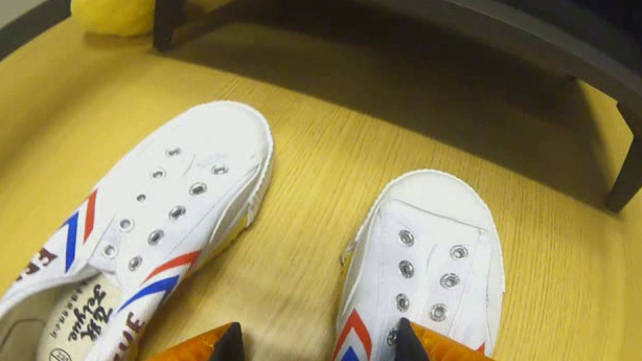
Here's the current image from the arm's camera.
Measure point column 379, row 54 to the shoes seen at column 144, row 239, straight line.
25.7 cm
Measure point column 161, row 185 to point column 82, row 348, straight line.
9.8 cm
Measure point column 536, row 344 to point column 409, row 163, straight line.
15.3 cm
